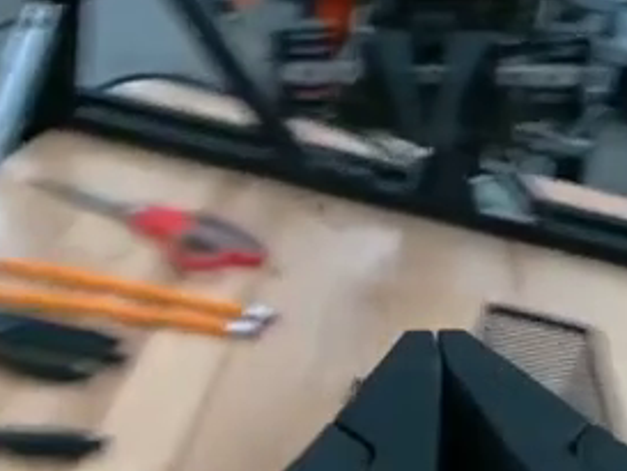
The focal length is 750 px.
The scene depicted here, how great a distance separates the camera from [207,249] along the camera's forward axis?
0.527 m

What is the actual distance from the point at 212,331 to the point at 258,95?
0.257m

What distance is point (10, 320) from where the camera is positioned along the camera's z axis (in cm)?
41.8

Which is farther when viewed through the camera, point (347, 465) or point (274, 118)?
point (274, 118)

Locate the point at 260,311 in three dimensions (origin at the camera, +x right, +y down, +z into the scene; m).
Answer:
(-0.033, 0.049, 0.483)

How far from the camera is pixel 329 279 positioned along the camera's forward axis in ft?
1.762

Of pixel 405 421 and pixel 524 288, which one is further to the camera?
pixel 524 288

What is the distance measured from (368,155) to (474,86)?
30.9 centimetres

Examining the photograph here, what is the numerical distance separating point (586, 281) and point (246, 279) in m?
0.291

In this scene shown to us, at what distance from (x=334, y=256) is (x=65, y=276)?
0.197m

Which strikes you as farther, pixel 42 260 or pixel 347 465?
pixel 42 260

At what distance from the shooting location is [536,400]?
0.252 feet

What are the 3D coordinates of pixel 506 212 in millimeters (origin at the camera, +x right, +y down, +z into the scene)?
(173, -20, 654)

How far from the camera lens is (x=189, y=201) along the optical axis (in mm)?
601

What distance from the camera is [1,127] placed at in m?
0.593

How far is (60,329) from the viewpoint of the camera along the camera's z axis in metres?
0.422

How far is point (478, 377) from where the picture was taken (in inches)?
3.31

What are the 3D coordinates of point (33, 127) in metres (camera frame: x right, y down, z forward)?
(-0.239, -0.093, 0.653)

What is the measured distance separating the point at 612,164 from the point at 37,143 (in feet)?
9.975

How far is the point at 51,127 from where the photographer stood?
66.6cm

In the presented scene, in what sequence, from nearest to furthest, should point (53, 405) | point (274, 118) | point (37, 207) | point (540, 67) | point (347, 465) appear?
point (347, 465)
point (53, 405)
point (540, 67)
point (37, 207)
point (274, 118)

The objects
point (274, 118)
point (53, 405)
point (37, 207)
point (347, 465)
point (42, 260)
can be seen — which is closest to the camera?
point (347, 465)

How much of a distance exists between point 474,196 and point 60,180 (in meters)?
0.345
